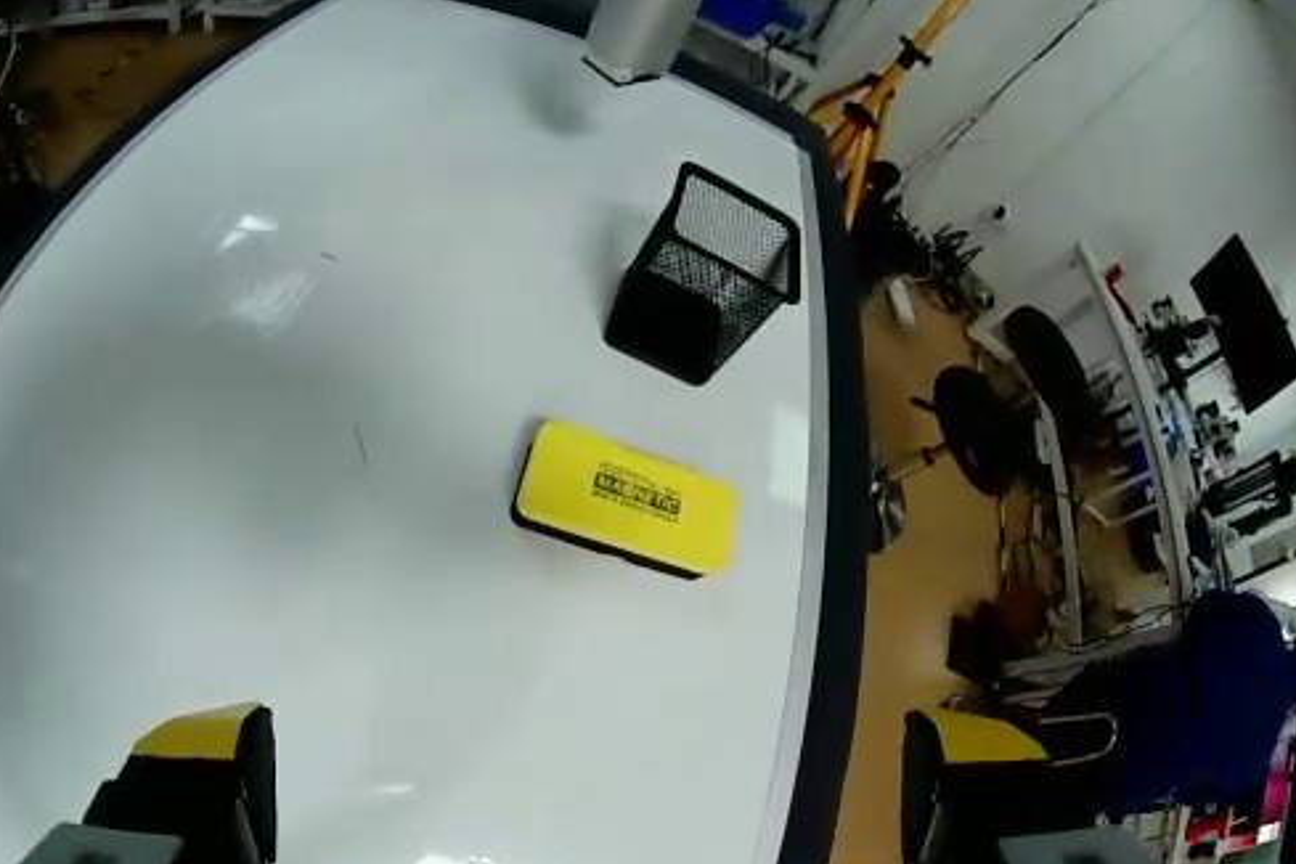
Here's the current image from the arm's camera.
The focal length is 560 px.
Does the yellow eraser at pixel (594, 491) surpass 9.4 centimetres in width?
No.

